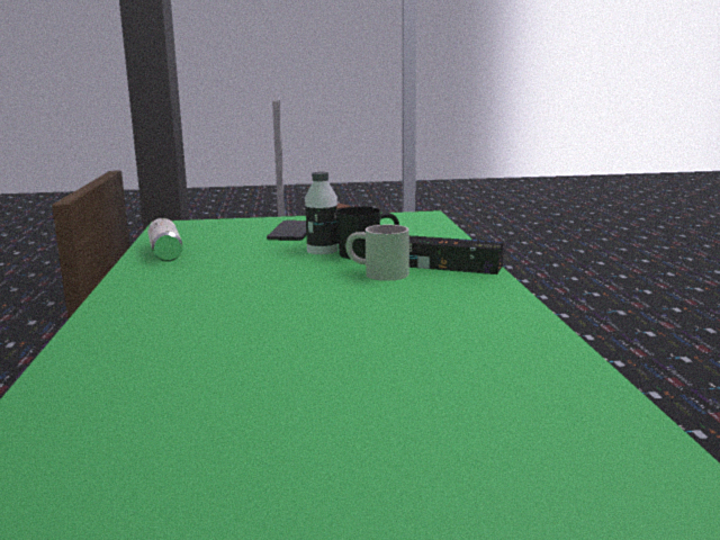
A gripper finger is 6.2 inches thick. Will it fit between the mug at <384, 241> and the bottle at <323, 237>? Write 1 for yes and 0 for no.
0

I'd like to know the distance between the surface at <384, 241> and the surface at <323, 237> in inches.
About 7.8 inches.

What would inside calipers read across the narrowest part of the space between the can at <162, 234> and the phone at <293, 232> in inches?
About 6.7 inches.

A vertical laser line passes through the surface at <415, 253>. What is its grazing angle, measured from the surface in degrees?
About 0 degrees.

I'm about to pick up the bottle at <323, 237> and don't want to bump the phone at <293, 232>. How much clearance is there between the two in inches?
About 2.5 inches.

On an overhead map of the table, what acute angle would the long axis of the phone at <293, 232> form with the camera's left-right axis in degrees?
About 83 degrees.

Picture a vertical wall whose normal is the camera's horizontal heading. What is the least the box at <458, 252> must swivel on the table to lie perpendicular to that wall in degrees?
About 70 degrees.

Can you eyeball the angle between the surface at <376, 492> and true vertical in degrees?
About 90 degrees.

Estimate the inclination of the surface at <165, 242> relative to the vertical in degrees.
About 1 degree.

